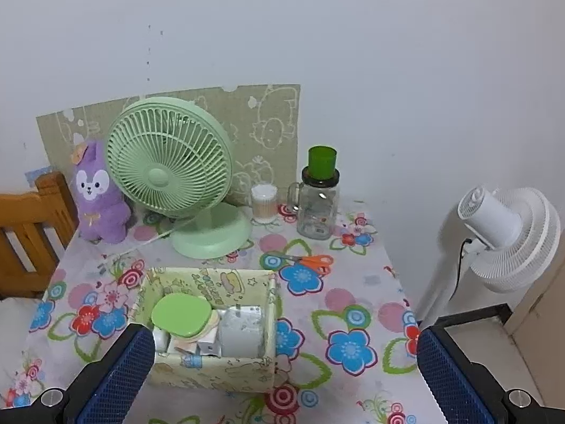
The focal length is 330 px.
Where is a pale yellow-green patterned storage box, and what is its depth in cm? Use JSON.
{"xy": [223, 288], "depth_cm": 49.6}
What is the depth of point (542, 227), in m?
0.598
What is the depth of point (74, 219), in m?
0.707
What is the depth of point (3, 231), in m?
0.710
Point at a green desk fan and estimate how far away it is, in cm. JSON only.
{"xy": [170, 160], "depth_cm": 44.6}
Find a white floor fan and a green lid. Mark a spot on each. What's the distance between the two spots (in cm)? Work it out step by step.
White floor fan: pixel (514, 225), depth ≈ 66.6 cm
Green lid: pixel (321, 155), depth ≈ 57.6 cm
Gap across the image ≈ 51.2 cm
Depth gap = 66.6 - 57.6 = 9.0 cm
Total distance = sqrt(gap across the image^2 + depth gap^2) = sqrt(51.2^2 + 9.0^2) = 52.0 cm
